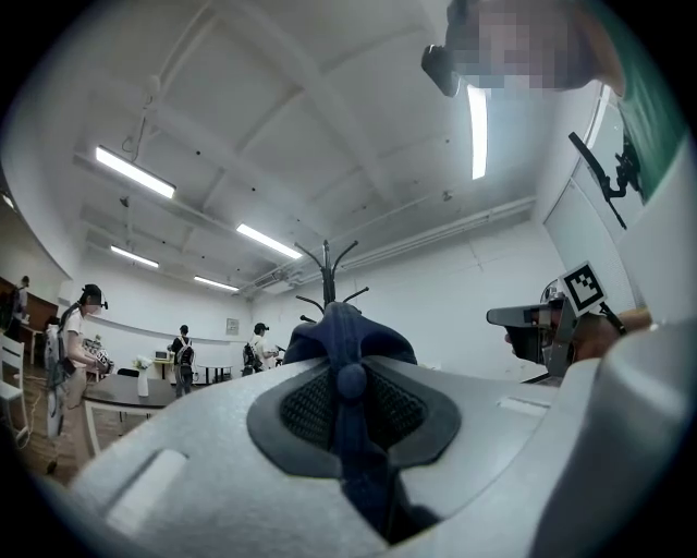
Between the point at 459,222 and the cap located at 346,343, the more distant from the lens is the point at 459,222.
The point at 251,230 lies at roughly 7.2 ft from the camera.
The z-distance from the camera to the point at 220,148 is 5.5 ft.
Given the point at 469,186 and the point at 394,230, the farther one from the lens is the point at 394,230.
